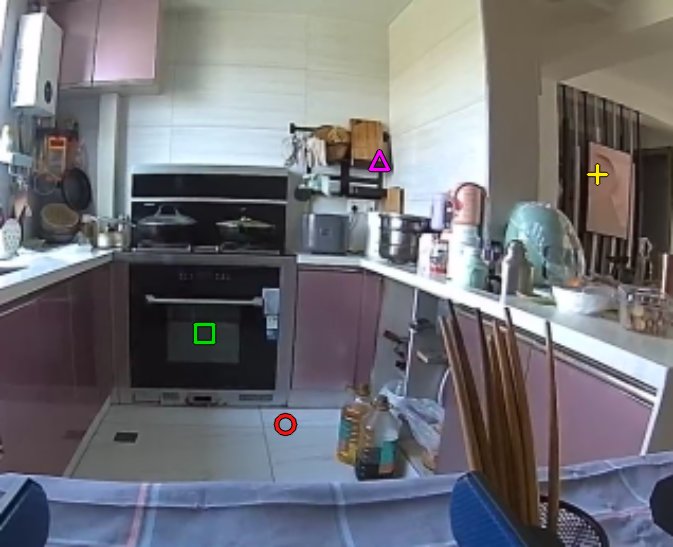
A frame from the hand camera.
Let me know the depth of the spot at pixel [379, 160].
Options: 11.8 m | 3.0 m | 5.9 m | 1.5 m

3.0 m

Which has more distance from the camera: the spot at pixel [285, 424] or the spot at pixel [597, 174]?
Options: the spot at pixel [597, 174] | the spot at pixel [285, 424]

the spot at pixel [597, 174]

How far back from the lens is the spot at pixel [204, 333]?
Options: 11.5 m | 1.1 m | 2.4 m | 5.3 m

2.4 m

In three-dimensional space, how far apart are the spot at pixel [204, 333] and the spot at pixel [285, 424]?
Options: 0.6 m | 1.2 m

0.6 m

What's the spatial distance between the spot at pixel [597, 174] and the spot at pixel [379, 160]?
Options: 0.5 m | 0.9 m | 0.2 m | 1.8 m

1.8 m

